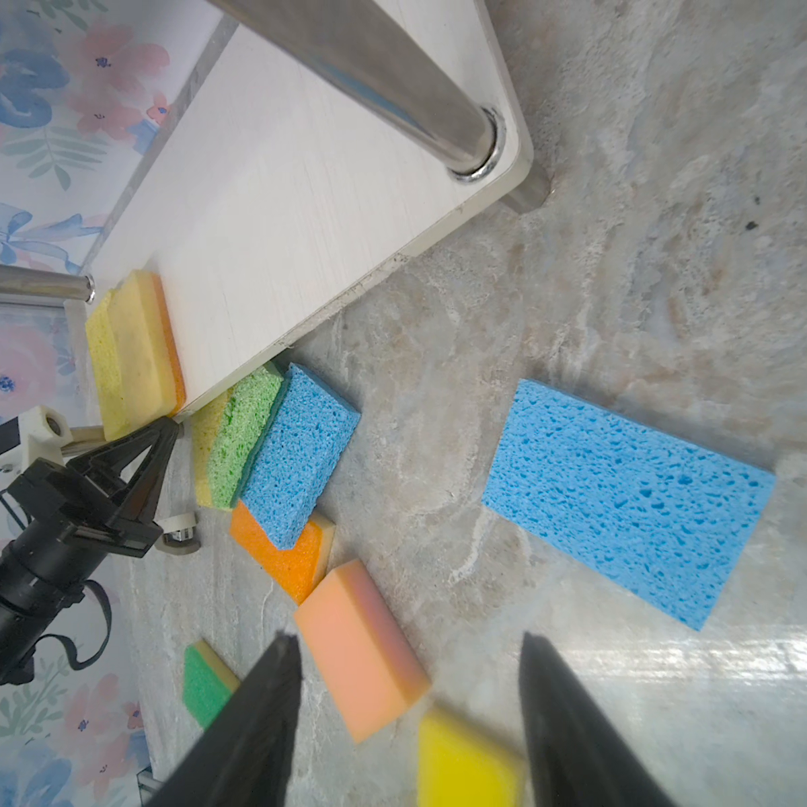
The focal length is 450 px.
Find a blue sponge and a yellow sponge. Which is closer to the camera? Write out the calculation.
Blue sponge: pixel (633, 500), depth ≈ 21.9 cm
Yellow sponge: pixel (467, 771), depth ≈ 28.1 cm
Comparison: 21.9 < 28.1
Answer: blue sponge
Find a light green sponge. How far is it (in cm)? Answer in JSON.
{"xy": [257, 393], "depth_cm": 35.7}
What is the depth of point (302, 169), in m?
0.275
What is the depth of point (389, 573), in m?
0.339
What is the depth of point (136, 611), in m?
0.643
